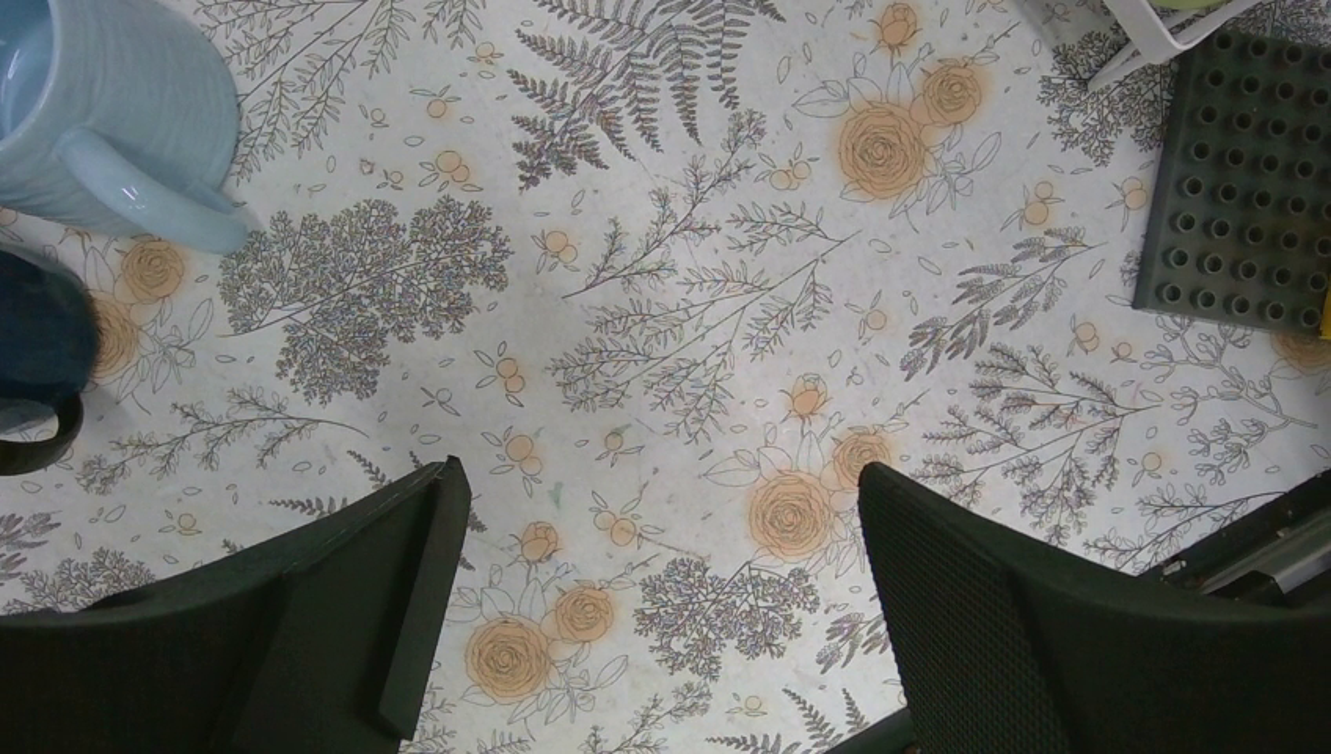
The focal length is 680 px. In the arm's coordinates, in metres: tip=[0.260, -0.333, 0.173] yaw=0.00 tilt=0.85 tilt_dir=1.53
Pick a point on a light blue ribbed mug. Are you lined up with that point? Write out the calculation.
Light blue ribbed mug: pixel (118, 87)
Where the gripper would land, going straight down: (646, 418)
Error right in the image ≈ -0.187 m
Error up in the image ≈ 0.121 m
Image right, in the arm's axes = (cos(yaw), sin(yaw)) = (cos(0.00), sin(0.00)) = (1.000, 0.000)
Image up, in the arm's axes = (-sin(yaw), cos(yaw)) = (0.000, 1.000)
Move = error right × image right + error up × image up = -0.187 × (1.000, 0.000) + 0.121 × (0.000, 1.000) = (-0.187, 0.121) m
Goal = tip + move = (0.260, -0.333) + (-0.187, 0.121) = (0.073, -0.212) m
Length of the move = √((-0.187)² + 0.121²) = 0.223 m
Lined up (within 0.02 m)? 0.223 ≥ 0.02, so no
